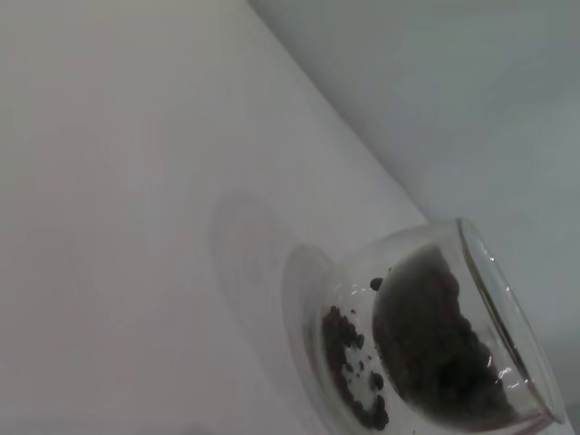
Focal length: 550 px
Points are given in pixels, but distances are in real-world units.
As the crow flies, the spot at pixel [83, 61] to the spot at pixel [213, 85] is 10cm.
The depth of the spot at pixel [83, 61] is 20cm.
Comparing the spot at pixel [402, 33] and the spot at pixel [435, 134], the more distant object is the spot at pixel [435, 134].
Comparing how far the spot at pixel [388, 20] and the spot at pixel [92, 131] are from the camera, the nearer is the spot at pixel [92, 131].
